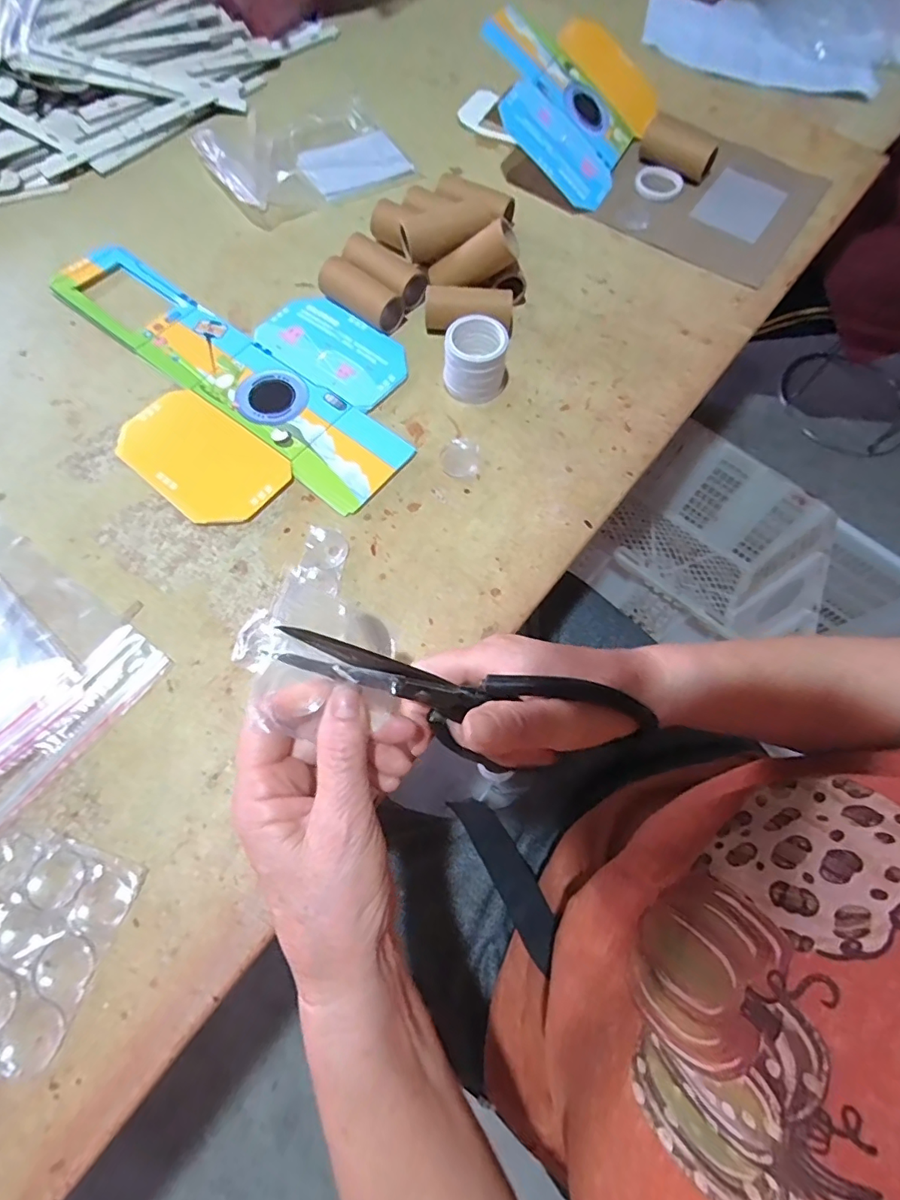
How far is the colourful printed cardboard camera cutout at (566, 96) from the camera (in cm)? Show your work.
Edges: (481, 31), (612, 177)
True span ~ 19.9 cm
Span in the image = sqrt((612 - 481)**2 + (177 - 31)**2) = 196 px
Focal length ~ 530 px
Depth = focal length * true span / span in the image = 530 * 19.9 / 196 = 53.8 cm
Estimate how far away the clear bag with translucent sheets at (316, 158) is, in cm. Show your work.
Edges: (193, 136), (413, 173)
True span ~ 22.3 cm
Span in the image = sqrt((413 - 193)**2 + (173 - 136)**2) = 223 px
Depth = focal length * true span / span in the image = 530 * 22.3 / 223 = 53.0 cm
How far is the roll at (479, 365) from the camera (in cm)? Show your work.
Edges: (476, 314), (476, 405)
True span ~ 7.2 cm
Span in the image = 405 - 314 = 91 px
Depth = focal length * true span / span in the image = 530 * 7.2 / 91 = 41.9 cm
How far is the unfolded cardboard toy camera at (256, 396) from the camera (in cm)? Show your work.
Edges: (85, 258), (383, 487)
True span ~ 30.4 cm
Span in the image = sqrt((383 - 85)**2 + (487 - 258)**2) = 376 px
Depth = focal length * true span / span in the image = 530 * 30.4 / 376 = 42.9 cm
